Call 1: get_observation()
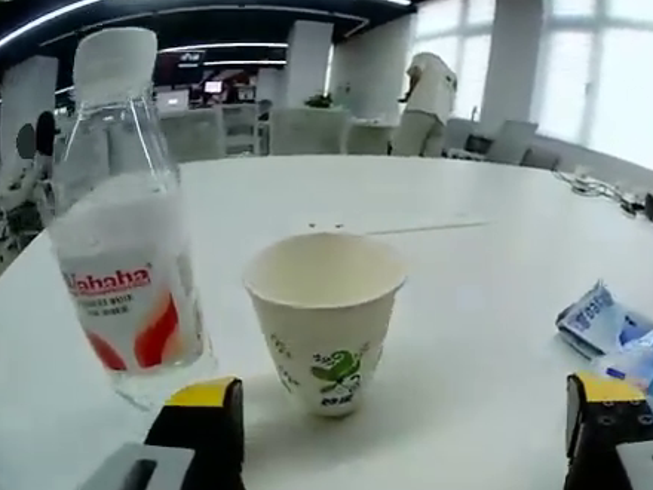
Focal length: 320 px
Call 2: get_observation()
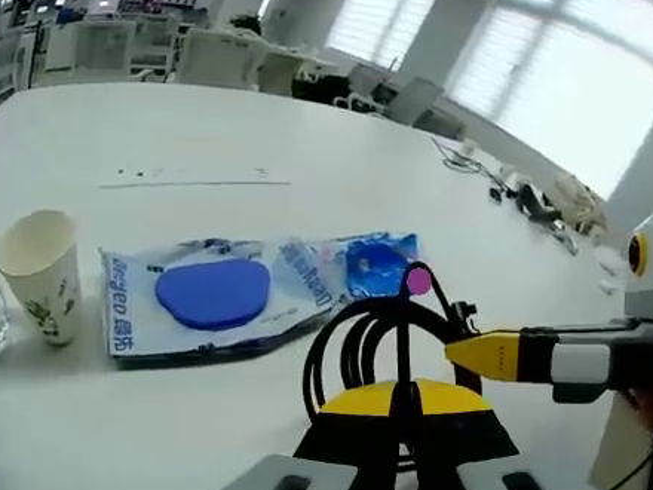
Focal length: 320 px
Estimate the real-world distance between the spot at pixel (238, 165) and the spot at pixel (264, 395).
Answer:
0.378 metres
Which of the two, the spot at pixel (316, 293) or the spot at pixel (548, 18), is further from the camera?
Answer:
the spot at pixel (548, 18)
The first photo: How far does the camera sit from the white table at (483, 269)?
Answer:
0.306 metres
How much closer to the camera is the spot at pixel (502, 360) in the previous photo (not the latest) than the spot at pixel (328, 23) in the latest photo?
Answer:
3.692 metres
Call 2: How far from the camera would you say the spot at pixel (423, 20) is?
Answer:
2.536 metres
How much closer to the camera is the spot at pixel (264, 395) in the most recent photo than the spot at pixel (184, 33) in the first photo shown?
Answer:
4.240 metres
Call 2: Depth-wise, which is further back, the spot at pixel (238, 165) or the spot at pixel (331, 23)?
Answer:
the spot at pixel (331, 23)
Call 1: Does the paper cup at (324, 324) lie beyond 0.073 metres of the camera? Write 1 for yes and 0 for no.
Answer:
1
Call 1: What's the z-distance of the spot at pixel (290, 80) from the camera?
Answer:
5.208 metres
